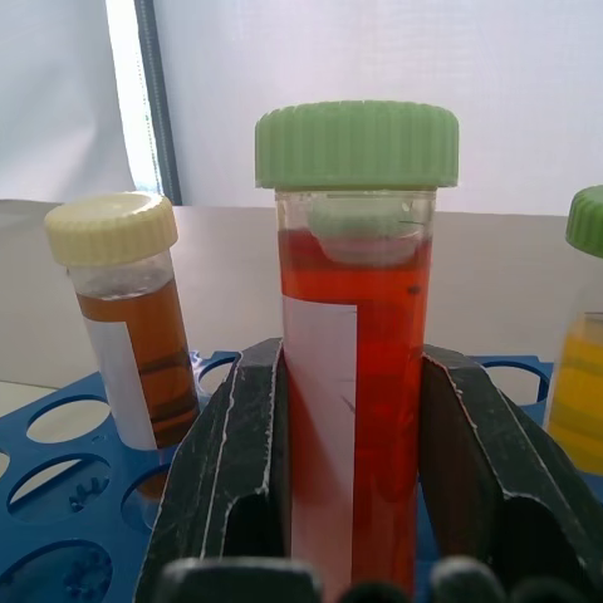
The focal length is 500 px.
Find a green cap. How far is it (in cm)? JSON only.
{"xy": [351, 143], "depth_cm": 6.7}
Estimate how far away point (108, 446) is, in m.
0.153
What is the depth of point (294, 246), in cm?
7.5
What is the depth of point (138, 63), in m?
0.852
